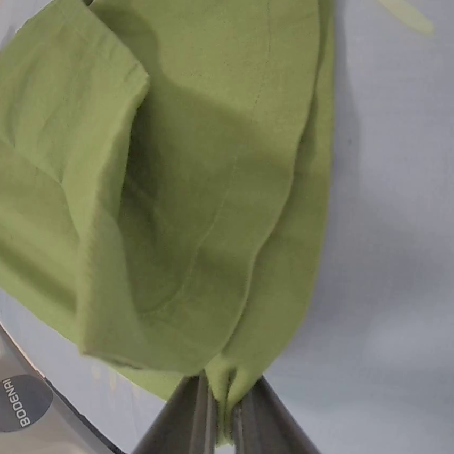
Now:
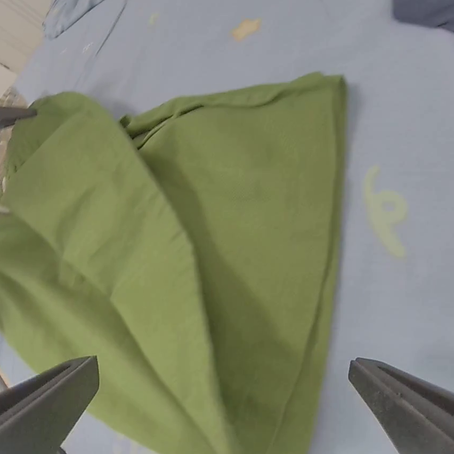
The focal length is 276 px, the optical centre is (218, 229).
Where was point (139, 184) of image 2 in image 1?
[83, 32]
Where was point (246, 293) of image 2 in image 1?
[215, 113]
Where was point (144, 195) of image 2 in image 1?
[88, 42]
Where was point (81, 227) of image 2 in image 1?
[29, 108]
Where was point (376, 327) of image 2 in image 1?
[412, 124]
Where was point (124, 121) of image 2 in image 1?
out of view
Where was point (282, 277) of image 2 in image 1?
[261, 79]
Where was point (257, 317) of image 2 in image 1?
[231, 139]
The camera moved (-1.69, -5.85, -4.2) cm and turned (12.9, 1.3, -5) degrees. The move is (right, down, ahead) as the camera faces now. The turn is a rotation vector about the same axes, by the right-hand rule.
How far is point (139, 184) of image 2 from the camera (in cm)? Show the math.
Match in image 1: (83, 32)
Lens distortion: too large to triangulate
Estimated depth ≈ 19.8 cm
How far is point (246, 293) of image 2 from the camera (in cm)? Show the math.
Match in image 1: (215, 113)
Lens distortion: small
Without the rotation = (215, 113) rotated by (-12.9, -1.3, 5) degrees = (216, 181)
Parallax in y = 181 - 293 = -112 px
Pixels from centre = 181 - 229 = -48 px
Depth = (focal length · move down - pixels from centre · move ahead) / parallax = (276 · (-5.85) - (-48) · (-4.2)) / (-112) = (-1614.6 - 201.6) / (-112) = -1816.2 / (-112) = 16.2 cm
